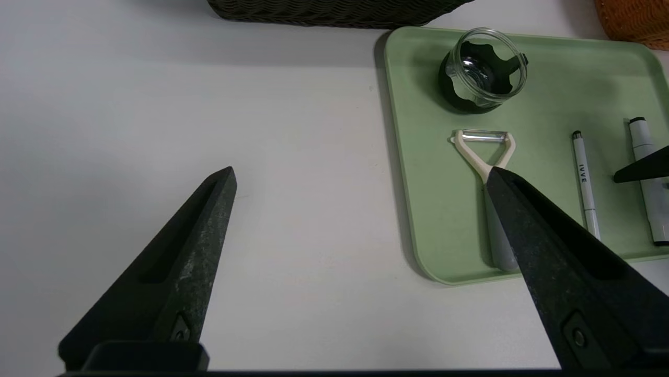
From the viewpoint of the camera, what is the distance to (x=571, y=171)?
0.37 metres

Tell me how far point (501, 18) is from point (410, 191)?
0.870 ft

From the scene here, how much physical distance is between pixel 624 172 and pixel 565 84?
0.12 metres

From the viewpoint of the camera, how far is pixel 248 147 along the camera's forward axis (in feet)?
0.99

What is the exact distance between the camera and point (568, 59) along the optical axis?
0.41 m

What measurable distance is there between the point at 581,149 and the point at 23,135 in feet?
1.76

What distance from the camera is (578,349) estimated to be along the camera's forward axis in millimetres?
77

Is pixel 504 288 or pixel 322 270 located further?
pixel 504 288

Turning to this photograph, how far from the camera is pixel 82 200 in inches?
10.39

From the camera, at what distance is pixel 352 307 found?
0.29 meters

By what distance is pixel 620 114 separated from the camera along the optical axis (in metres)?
0.41

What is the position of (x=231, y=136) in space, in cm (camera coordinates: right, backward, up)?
(-9.0, -30.2, 4.4)

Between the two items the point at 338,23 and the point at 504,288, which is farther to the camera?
the point at 338,23

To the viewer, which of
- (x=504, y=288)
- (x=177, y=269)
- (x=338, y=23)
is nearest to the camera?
(x=177, y=269)

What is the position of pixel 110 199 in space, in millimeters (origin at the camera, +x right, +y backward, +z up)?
(-177, -268, -11)

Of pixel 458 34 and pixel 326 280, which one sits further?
pixel 458 34

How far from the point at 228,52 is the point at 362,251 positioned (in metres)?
0.23

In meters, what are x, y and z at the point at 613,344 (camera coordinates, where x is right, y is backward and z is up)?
(0.056, -0.067, -0.032)

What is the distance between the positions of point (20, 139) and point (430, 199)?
35.2 cm

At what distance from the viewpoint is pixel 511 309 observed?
31.7cm

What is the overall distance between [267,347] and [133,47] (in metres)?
0.29

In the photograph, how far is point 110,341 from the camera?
0.06m

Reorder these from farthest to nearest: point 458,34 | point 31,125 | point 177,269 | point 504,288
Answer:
1. point 458,34
2. point 504,288
3. point 31,125
4. point 177,269
